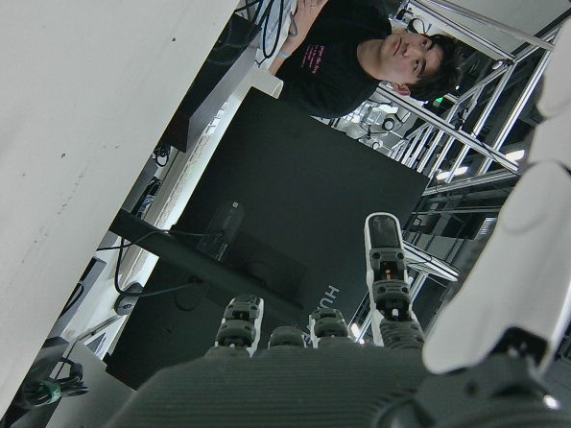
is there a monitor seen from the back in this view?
Yes, there is.
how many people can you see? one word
One
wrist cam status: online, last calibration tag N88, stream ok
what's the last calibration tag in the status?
It's N88.
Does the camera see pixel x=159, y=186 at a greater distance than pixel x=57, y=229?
yes
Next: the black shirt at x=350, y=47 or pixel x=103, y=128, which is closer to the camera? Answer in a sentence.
Between pixel x=103, y=128 and the black shirt at x=350, y=47, the nearer to the camera turns out to be pixel x=103, y=128.
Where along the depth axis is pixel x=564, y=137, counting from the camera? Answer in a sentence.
Relative to the camera, pixel x=564, y=137 sits at a depth of 8.6 centimetres.
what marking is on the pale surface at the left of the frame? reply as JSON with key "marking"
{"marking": "small dark specks"}
